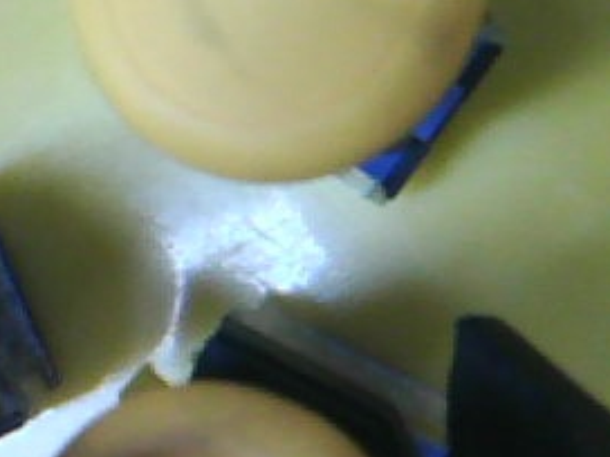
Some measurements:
Verify: the point at (543, 113) has smaller depth from the camera than the point at (380, 140).
(A) Yes
(B) No
B
How far away does the point at (472, 97) sit from the point where this was shot?
(A) 16 millimetres
(B) 170 millimetres
(C) 78 millimetres
(D) 36 millimetres
B
Does the point at (90, 455) sit beyond the 50 millimetres mark from the camera?
(A) Yes
(B) No
A
Of the point at (1, 348) and the point at (541, 395), which has the smaller depth?
(A) the point at (1, 348)
(B) the point at (541, 395)
B
How far is the point at (57, 79) from where the picture was taken?
(A) 179 millimetres
(B) 116 millimetres
(C) 275 millimetres
(D) 76 millimetres
A
